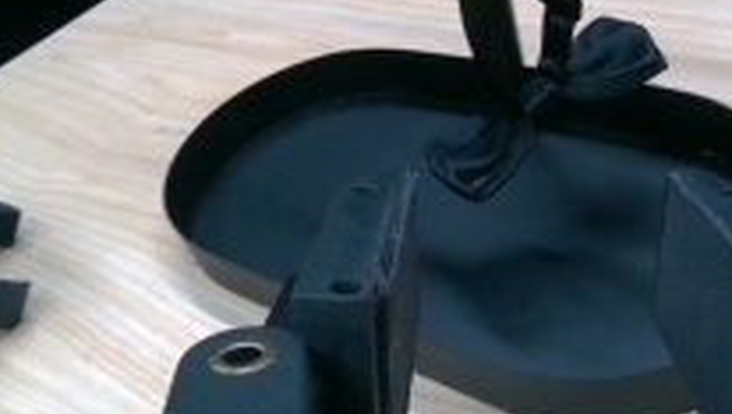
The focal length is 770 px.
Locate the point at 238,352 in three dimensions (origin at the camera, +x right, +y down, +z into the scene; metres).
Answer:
(-0.012, 0.014, 0.074)

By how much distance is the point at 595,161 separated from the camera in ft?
1.12

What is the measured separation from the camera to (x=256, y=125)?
1.431 feet

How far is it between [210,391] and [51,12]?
1.27 m

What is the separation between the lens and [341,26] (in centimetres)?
52.0

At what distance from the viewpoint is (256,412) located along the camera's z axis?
0.07 m

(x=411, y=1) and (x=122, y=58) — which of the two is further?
(x=122, y=58)

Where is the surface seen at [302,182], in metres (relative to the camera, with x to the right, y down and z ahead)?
(-0.030, -0.013, 0.398)

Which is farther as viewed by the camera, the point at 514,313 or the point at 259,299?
the point at 259,299

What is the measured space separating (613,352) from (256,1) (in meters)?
0.42

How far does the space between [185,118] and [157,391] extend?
8.25 inches

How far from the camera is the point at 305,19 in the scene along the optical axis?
0.54 meters

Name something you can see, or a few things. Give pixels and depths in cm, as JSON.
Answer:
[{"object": "tray", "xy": [263, 118], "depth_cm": 43.8}]

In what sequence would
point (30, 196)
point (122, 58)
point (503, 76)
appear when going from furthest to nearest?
point (122, 58) → point (30, 196) → point (503, 76)

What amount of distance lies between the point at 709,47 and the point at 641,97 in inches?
3.51

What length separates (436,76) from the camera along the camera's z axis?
0.40 metres

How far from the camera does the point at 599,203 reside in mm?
320

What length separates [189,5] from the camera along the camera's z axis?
0.62 m
